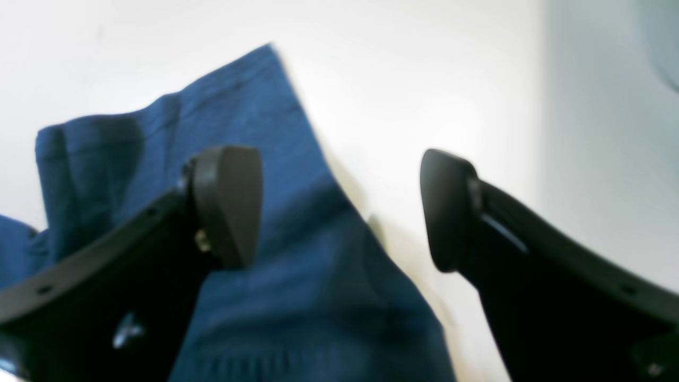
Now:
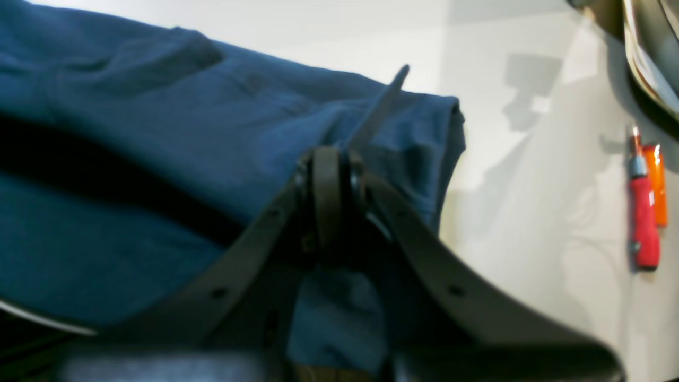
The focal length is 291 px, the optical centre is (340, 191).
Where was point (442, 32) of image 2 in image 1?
out of view
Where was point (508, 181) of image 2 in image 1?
out of view
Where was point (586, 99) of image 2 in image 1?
out of view
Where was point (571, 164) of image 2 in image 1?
out of view
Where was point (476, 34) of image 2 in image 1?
out of view
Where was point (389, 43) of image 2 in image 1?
out of view
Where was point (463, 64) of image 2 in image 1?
out of view
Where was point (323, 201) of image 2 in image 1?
moved
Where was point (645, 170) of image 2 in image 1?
out of view
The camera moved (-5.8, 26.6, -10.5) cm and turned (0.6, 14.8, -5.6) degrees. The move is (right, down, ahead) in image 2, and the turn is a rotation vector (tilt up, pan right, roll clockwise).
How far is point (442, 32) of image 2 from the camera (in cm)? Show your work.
In image 1: out of view, so can't triangulate
Depth ≈ 25.0 cm
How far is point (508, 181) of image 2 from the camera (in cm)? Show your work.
In image 1: out of view, so can't triangulate
Depth ≈ 23.4 cm
